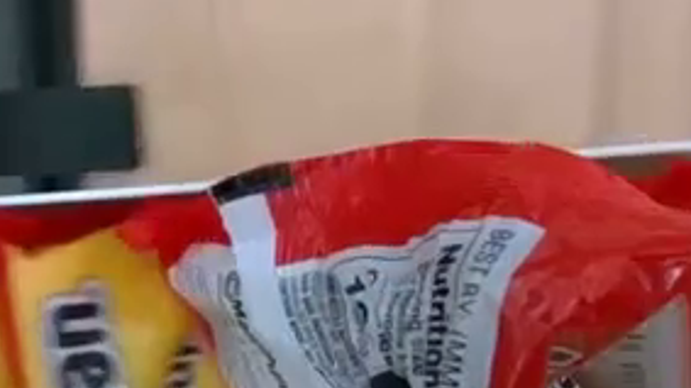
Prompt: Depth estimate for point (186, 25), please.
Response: The depth is 22.5 cm.

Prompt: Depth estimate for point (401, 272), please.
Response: The depth is 9.2 cm.

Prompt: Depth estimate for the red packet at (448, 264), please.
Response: The depth is 8.9 cm.

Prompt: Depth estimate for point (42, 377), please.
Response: The depth is 13.2 cm.

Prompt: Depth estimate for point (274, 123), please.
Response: The depth is 22.3 cm.

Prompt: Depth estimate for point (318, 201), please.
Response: The depth is 10.4 cm.

